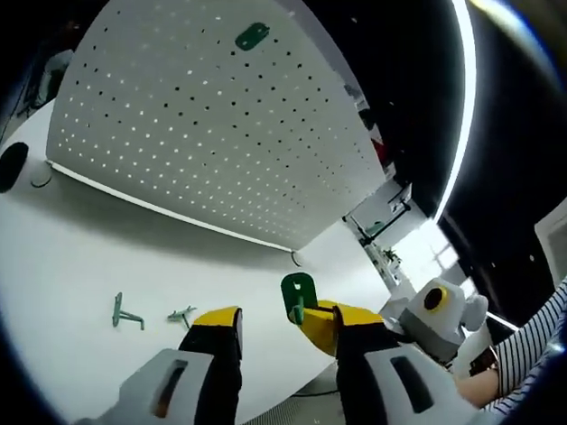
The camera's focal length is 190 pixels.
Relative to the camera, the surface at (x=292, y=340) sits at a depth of 13.1 in.
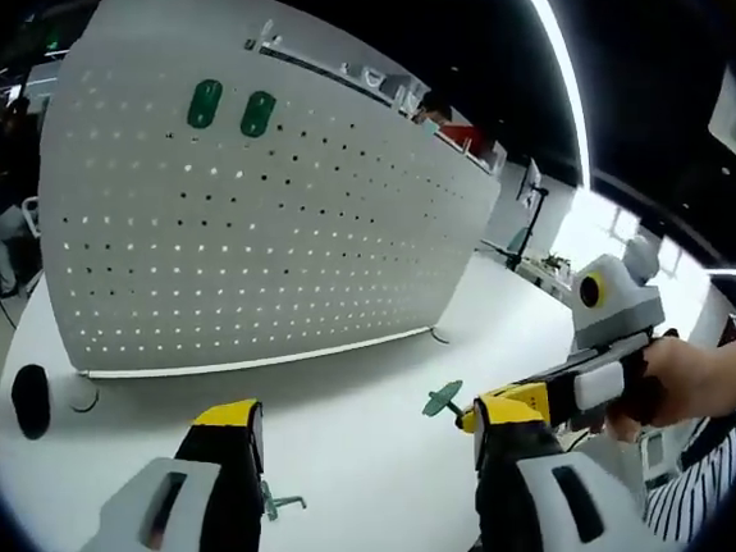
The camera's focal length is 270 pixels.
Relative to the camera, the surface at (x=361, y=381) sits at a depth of 15.9 in.
